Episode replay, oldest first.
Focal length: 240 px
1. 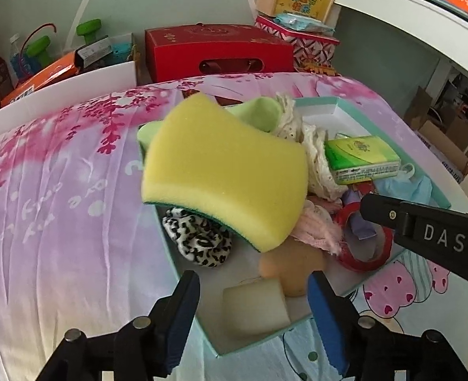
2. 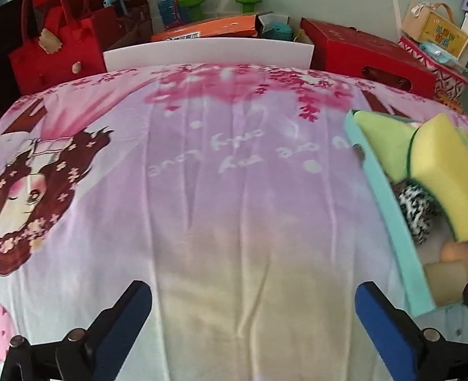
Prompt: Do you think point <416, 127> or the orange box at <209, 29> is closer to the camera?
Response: Point <416, 127>

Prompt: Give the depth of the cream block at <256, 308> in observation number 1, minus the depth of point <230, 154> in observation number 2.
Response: -10 cm

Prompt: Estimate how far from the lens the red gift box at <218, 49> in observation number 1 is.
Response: 46 cm

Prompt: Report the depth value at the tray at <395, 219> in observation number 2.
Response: 17 cm

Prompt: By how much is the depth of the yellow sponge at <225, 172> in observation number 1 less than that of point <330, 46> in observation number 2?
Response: 28 cm

